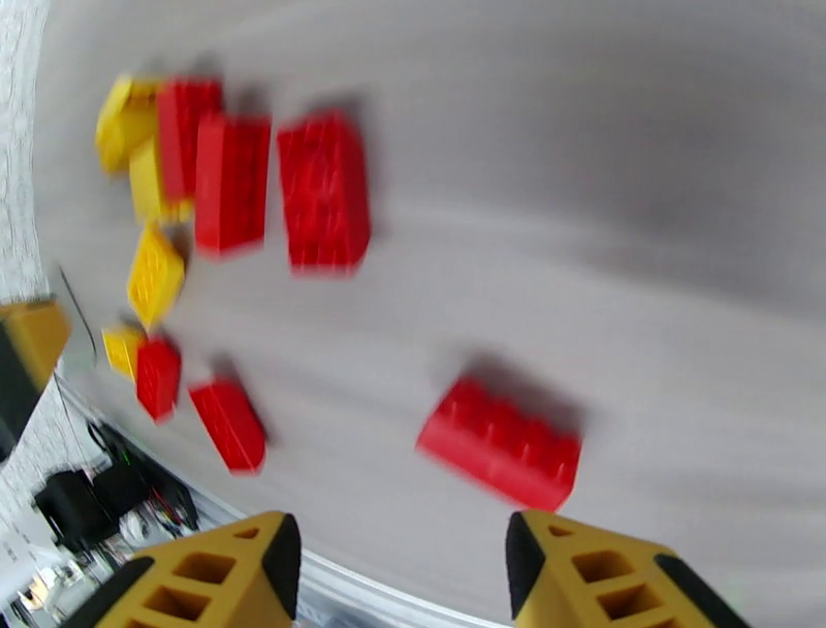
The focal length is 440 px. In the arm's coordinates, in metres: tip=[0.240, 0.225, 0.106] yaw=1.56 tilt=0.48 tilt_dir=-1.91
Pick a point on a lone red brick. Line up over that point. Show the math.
Lone red brick: pixel (501, 445)
Going straight down, the gripper lands at: (521, 370)
Offset right in the picture ≈ 0.001 m
Offset up in the picture ≈ -0.019 m
Picture right, in the arm's axes = (cos(yaw), sin(yaw)) = (cos(1.56), sin(1.56)) = (0.011, 1.000)
Picture up, in the arm's axes = (-sin(yaw), cos(yaw)) = (-1.000, 0.011)
Move = offset right · picture right + offset up · picture up = 0.001 · (0.011, 1.000) + (-0.019) · (-1.000, 0.011) = (0.019, 0.001) m
Goal = tip + move = (0.240, 0.225) + (0.019, 0.001) = (0.259, 0.226) m
Length of the move = √(0.019² + 0.001²) = 0.019 m
Lined up already (within 0.02 m)? 0.019 < 0.02, so yes
